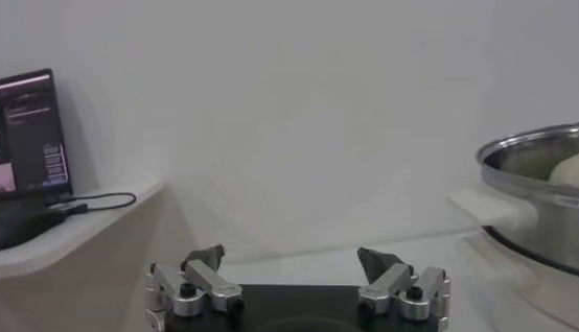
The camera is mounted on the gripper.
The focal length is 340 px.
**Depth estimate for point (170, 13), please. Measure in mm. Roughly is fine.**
629 mm

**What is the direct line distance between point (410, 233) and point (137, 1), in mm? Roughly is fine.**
684 mm

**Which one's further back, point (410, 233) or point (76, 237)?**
Point (410, 233)

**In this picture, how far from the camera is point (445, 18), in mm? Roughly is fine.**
606 mm

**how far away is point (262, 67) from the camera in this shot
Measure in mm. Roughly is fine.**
641 mm

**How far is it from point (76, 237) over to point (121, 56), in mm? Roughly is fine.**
380 mm

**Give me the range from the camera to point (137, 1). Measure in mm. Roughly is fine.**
628 mm

